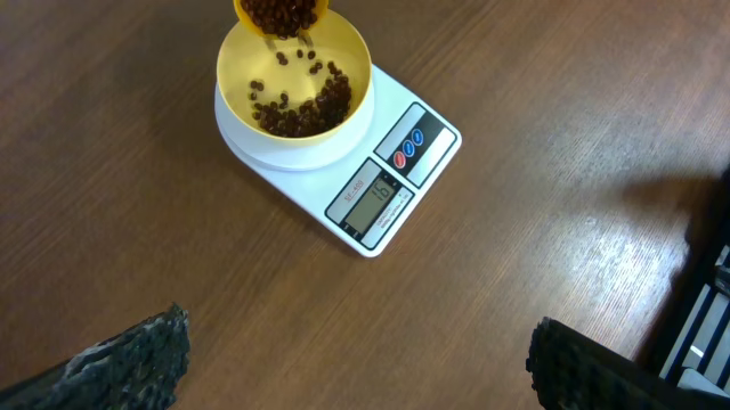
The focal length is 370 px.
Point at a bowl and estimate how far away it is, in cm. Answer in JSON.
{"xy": [246, 57], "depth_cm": 31.4}
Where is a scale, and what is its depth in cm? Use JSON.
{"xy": [358, 178], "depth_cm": 33.7}
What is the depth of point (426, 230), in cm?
35.4
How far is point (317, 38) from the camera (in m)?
0.33
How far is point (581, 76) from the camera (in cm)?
40.5
